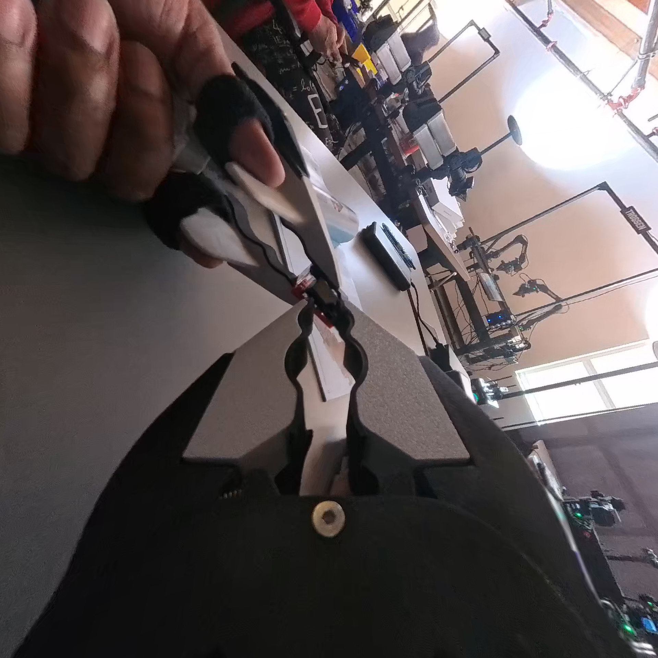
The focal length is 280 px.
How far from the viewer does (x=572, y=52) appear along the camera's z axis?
11.914ft

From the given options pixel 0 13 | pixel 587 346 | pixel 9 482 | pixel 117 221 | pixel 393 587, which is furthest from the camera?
pixel 587 346

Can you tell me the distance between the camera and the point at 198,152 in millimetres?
142

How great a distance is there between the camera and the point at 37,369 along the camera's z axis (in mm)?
111

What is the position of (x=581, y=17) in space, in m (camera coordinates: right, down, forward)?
(3.228, -3.988, 3.536)

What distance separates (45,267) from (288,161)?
0.414 feet

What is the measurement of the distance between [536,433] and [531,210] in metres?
2.77

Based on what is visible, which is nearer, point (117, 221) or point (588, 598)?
point (588, 598)

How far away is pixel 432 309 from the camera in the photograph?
677 millimetres

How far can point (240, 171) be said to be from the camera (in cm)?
12.1

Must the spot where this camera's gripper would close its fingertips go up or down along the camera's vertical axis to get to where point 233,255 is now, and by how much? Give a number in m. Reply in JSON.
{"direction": "up", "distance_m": 0.024}

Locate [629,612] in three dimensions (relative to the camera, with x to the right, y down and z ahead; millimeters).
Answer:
(1763, 1660, 1618)

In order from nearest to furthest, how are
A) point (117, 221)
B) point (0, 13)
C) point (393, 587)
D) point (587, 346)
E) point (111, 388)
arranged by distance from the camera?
point (393, 587)
point (0, 13)
point (111, 388)
point (117, 221)
point (587, 346)

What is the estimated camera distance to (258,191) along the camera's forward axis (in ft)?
0.40

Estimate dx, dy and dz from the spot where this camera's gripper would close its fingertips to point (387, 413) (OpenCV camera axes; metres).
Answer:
(0.018, 0.038, -0.077)

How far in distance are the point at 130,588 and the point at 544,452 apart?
3251mm

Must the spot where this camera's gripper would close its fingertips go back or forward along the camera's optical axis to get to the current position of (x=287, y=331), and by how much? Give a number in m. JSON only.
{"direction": "back", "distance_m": 0.045}

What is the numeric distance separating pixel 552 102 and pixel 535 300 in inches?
106.76

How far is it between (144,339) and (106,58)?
11.2 centimetres

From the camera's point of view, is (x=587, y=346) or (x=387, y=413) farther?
(x=587, y=346)

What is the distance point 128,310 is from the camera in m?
0.14

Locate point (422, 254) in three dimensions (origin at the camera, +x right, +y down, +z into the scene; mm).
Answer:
(516, -413, 1521)

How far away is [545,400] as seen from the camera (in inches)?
119.26

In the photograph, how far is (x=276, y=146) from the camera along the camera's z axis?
15.0 cm

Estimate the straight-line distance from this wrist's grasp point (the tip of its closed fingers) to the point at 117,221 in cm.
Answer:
12.8

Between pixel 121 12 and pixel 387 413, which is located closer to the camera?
pixel 387 413

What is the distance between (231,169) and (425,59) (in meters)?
6.13
